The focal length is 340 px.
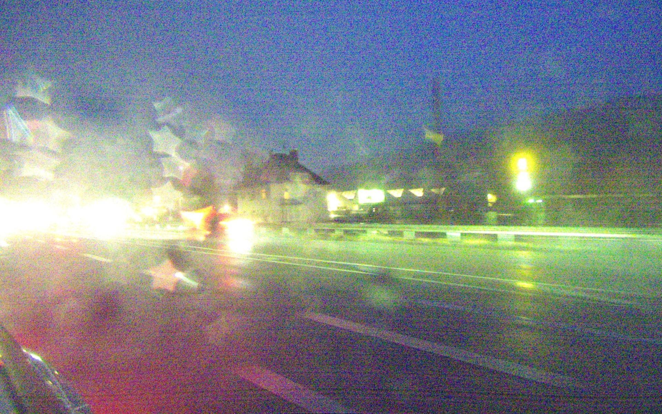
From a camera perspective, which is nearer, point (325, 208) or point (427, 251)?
point (427, 251)

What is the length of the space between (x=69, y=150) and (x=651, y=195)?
53.0m

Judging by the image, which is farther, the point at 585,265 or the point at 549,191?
the point at 549,191

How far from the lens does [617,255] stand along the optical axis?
11.0 meters

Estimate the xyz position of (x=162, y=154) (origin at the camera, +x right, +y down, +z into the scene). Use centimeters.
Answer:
(-1450, -441, 3046)

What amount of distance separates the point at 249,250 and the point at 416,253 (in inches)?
248

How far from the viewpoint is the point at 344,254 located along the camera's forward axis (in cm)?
1169

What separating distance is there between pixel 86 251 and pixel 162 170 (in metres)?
17.9

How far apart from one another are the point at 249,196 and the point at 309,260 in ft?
181

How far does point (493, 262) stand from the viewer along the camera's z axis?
30.3ft

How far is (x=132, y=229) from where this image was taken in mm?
33302

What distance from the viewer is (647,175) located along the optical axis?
4053cm

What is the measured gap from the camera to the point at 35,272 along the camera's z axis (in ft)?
30.7

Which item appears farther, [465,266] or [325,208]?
[325,208]

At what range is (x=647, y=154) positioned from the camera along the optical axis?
40096mm

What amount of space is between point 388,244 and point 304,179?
50.5 metres

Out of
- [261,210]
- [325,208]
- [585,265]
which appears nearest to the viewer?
[585,265]

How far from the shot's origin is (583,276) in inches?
287

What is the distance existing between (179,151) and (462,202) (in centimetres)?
4622

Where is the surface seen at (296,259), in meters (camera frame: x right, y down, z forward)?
(-0.91, 1.59, 10.51)

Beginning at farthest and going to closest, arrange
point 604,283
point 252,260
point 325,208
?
1. point 325,208
2. point 252,260
3. point 604,283

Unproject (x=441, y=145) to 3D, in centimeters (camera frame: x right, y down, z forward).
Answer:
(776, -396, 2302)

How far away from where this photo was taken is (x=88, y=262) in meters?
10.9
